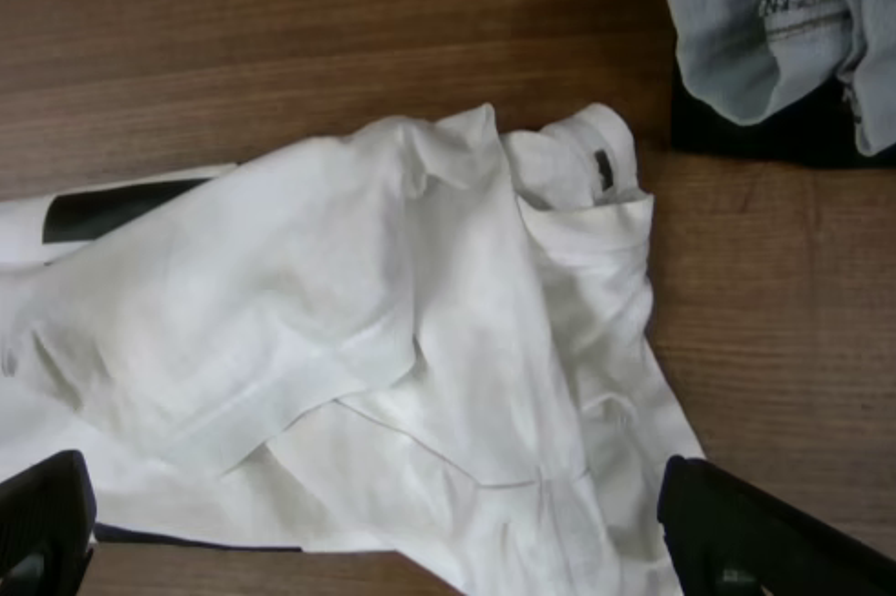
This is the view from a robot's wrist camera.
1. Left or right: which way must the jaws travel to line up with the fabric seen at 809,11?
right
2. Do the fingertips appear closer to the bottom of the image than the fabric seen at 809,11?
yes
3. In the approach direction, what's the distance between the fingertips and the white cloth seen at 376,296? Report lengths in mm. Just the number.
81
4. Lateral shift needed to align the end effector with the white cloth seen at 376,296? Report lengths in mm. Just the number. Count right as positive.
-4
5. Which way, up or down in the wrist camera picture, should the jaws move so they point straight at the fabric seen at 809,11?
up
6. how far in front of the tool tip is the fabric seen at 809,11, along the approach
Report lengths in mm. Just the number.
93
